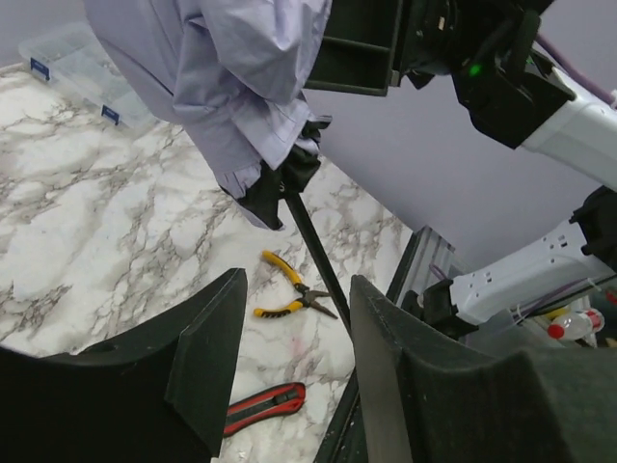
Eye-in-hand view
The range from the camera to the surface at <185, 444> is 8 cm.
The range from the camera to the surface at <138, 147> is 62 cm.
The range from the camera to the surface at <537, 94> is 29 cm.
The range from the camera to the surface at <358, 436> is 54 cm.
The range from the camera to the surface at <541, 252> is 47 cm.
